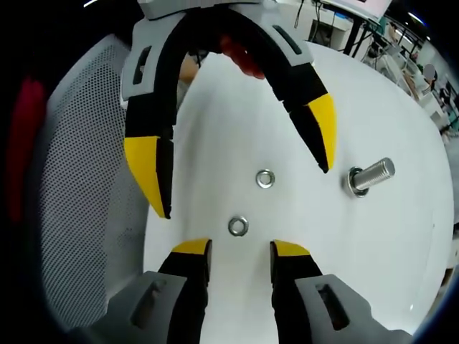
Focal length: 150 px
If this photo were printed as a transparency, would the small steel bolt near (x=361, y=179) appear on the right or left when viewed face-down? Return JSON. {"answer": "left"}
After the wrist spins the camera half a turn around its viewing axis, where would the small steel bolt near (x=361, y=179) be relative to the small washer near (x=265, y=175): right or left? Return JSON. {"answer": "left"}
